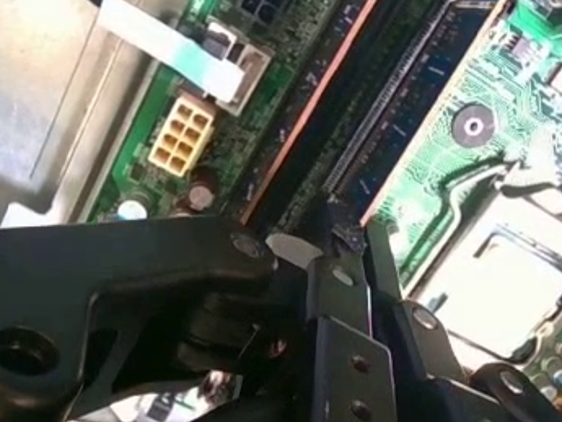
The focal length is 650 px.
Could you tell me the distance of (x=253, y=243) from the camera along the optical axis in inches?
4.59

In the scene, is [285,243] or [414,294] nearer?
[285,243]

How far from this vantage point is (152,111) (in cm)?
17.6

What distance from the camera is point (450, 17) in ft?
0.511

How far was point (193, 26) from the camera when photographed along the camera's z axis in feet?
0.556

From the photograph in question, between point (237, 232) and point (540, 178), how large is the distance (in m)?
0.104

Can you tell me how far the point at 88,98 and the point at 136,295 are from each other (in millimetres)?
115

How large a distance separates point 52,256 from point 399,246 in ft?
0.397

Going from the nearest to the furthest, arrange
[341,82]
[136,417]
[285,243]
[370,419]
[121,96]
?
[370,419], [285,243], [341,82], [121,96], [136,417]

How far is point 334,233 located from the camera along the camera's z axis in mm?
143

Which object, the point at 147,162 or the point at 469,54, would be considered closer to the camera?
the point at 469,54

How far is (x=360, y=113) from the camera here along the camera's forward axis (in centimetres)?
16.9

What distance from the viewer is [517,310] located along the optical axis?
0.191 metres

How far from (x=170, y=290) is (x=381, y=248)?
6.6 cm

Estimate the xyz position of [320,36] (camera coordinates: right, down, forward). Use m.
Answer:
(0.010, -0.044, 0.167)

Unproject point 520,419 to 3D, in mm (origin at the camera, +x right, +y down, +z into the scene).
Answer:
(41, 36, 105)

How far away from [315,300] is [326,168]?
0.070 m

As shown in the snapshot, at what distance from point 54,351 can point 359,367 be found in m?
0.043

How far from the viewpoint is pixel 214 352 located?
108mm

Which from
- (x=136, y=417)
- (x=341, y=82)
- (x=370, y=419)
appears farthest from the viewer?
(x=136, y=417)

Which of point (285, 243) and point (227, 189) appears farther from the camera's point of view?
point (227, 189)

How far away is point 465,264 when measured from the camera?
7.36 inches

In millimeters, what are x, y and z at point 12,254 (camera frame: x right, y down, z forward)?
(-34, 6, 84)
